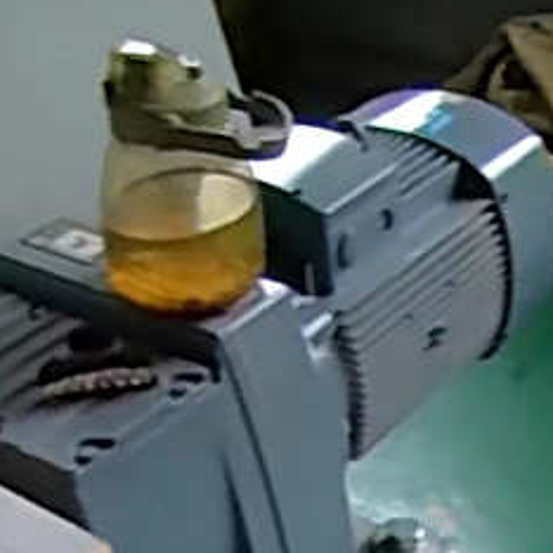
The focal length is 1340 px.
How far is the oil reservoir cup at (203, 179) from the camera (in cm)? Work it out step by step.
Edges: (177, 51), (177, 316)
True span ≈ 19.1 cm
Span in pixels = 316 − 51 = 265 px
Distance from the camera = focal length × true span ÷ span in pixels = 1340 × 19.1 ÷ 265 = 96.6 cm
